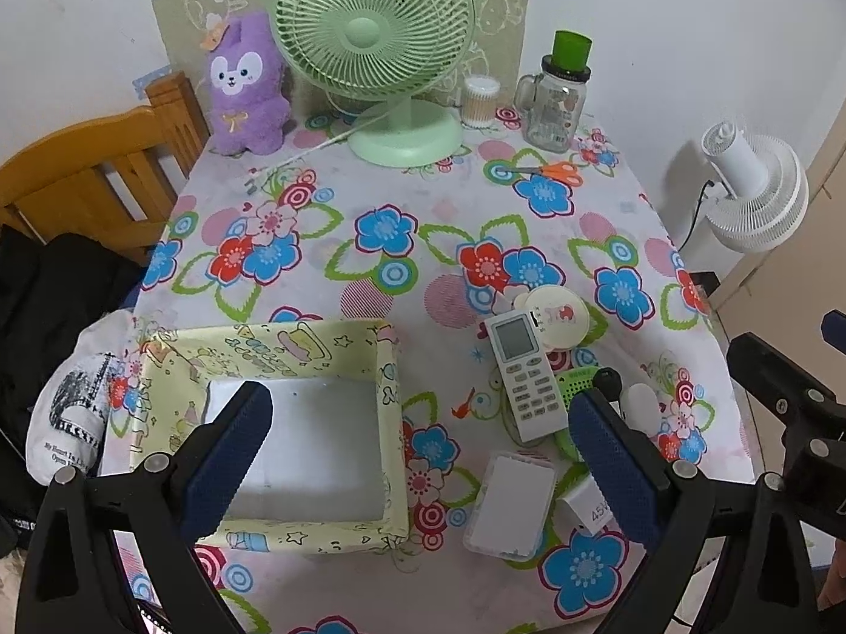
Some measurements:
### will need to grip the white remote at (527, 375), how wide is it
4.3cm

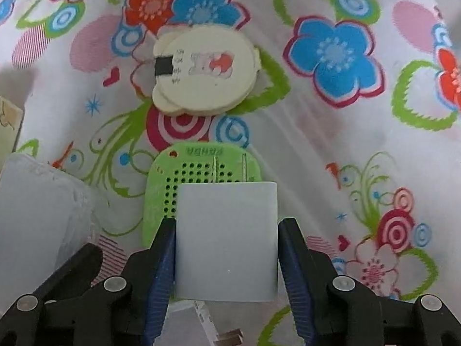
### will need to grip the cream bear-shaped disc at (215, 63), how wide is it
6.2cm

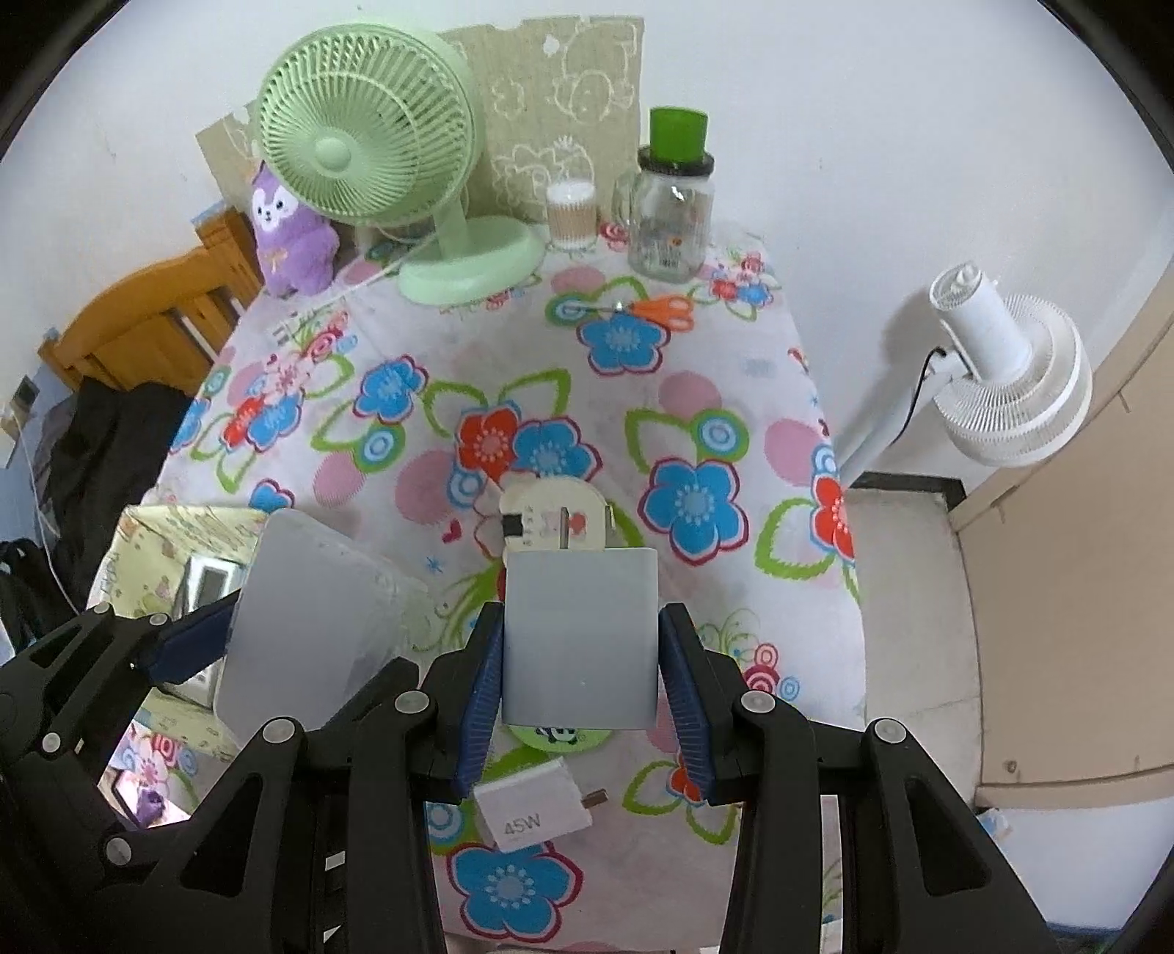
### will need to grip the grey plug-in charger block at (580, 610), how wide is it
3.7cm

